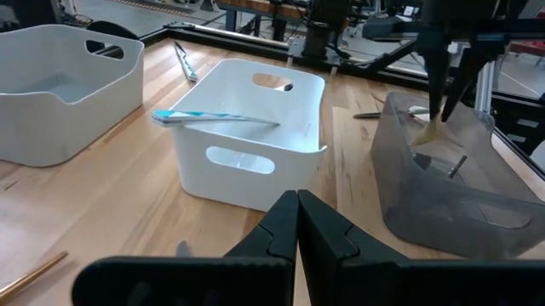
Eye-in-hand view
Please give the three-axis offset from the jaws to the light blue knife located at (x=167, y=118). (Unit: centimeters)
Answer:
Looks like 8.7 cm left, 1.3 cm up and 9.8 cm forward.
